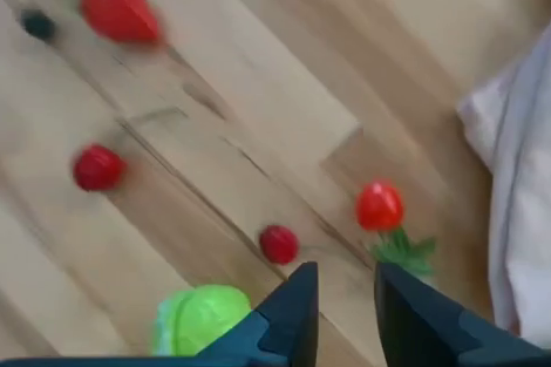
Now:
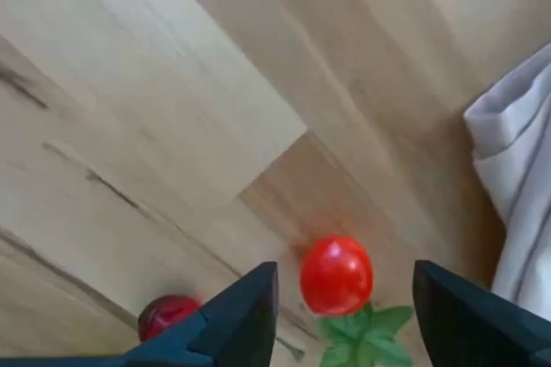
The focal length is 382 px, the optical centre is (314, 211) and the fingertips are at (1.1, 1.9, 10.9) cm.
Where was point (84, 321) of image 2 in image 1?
[224, 244]
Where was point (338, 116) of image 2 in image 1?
[377, 115]
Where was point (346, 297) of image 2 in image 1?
[385, 220]
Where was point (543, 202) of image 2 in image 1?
[512, 152]
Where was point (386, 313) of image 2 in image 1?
[418, 248]
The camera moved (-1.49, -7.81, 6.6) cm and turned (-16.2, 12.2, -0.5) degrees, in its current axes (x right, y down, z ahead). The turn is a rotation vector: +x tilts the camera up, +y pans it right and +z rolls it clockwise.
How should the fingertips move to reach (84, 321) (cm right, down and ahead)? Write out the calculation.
In image 1: (224, 244)
Lens distortion: small
Corrected for the turn = (224, 244) rotated by (16.2, -12.2, 0.5) degrees = (129, 132)
Disparity in y = 132 − 321 = -189 px
Pixels from centre = 132 − 211 = -79 px
Depth = (focal length × move down − pixels from centre × move ahead) ÷ disparity = (382 × (-7.81) − (-79) × 6.6) ÷ (-189) = (-2983.42 − (-521.4)) ÷ (-189) = -2462.02 ÷ (-189) = 13.0 cm
Right of the camera = (x − centre x) × depth ÷ focal length = (84 − 314) × 13.0 ÷ 382 = -7.8 cm
Down from the camera = (y − centre y) × depth ÷ focal length = (321 − 211) × 13.0 ÷ 382 = 3.7 cm
From the fingertips = (right, down, depth) − fingertips = (-7.8, 3.7, 13.0) − (1.1, 1.9, 10.9) = (-8.9, 1.8, 2.1) cm
Would the fingertips close on that exact spot? no
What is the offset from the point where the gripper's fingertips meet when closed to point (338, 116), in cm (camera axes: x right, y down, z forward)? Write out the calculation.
In image 1: (377, 115)
Lens distortion: small
Corrected for the turn = (377, 115) rotated by (16.2, -12.2, 0.5) degrees = (299, -10)
Disparity in y = -10 − 116 = -126 px
Pixels from centre = -10 − 211 = -221 px
Depth = (focal length × move down − pixels from centre × move ahead) ÷ disparity = (382 × (-7.81) − (-221) × 6.6) ÷ (-126) = (-2983.42 − (-1458.6)) ÷ (-126) = -1524.82 ÷ (-126) = 12.1 cm
Right of the camera = (x − centre x) × depth ÷ focal length = (338 − 314) × 12.1 ÷ 382 = 0.8 cm
Down from the camera = (y − centre y) × depth ÷ focal length = (116 − 211) × 12.1 ÷ 382 = -3.0 cm
From the fingertips = (right, down, depth) − fingertips = (0.8, -3.0, 12.1) − (1.1, 1.9, 10.9) = (-0.3, -4.9, 1.2) cm
Would the fingertips close on that exact spot? no
